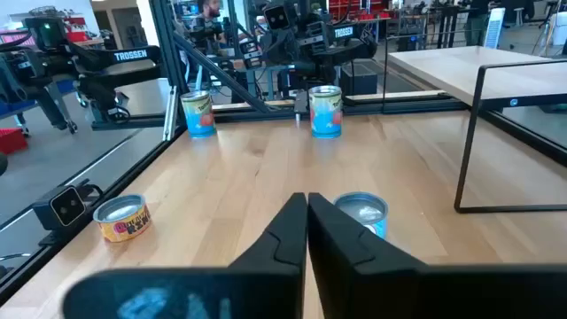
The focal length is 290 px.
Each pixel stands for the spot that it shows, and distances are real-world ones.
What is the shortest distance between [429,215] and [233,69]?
555 mm

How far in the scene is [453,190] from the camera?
1.332ft

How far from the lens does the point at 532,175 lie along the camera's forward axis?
0.420m

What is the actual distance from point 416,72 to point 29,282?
0.610 m

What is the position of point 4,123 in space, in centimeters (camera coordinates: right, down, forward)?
(-293.3, -36.1, 298.9)

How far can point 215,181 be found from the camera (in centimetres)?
49.5

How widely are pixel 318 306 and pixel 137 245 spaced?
0.242 meters

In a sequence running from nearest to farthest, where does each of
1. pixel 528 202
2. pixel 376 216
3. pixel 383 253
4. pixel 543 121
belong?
1. pixel 383 253
2. pixel 376 216
3. pixel 528 202
4. pixel 543 121

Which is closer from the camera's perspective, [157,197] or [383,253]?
[383,253]

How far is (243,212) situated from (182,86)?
0.485 meters

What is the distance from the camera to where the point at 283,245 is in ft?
0.211

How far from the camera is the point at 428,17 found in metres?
2.862

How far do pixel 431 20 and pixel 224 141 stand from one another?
3.088m

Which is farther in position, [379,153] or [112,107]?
[112,107]

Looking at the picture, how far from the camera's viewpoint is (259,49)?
602 mm

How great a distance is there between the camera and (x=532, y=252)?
0.295 m

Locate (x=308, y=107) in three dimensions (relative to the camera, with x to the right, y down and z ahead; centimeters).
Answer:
(6.7, -12.7, 72.7)

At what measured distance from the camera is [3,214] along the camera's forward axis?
5.744 ft

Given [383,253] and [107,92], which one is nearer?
[383,253]

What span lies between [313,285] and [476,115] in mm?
252

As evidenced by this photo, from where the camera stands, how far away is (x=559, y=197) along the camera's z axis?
0.369 metres

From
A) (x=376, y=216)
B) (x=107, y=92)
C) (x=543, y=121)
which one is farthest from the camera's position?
(x=107, y=92)

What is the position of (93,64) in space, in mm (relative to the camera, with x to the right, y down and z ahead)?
(-479, -238, 718)
